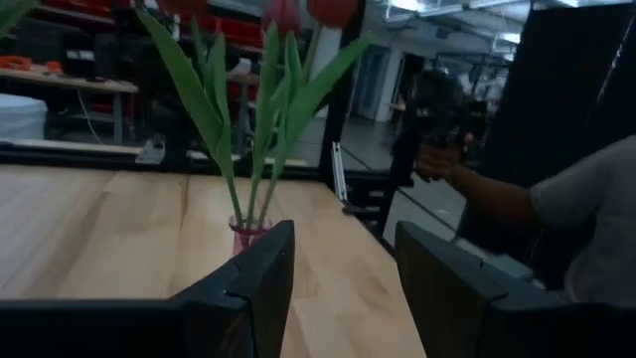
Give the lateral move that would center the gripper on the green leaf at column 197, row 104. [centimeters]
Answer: Left 9.3 centimeters
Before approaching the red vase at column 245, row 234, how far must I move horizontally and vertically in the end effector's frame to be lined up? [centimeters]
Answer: Left 6.9 centimeters and down 7.0 centimeters
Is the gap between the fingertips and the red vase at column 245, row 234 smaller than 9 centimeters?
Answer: No
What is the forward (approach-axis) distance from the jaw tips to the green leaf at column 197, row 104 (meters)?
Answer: 0.123 meters
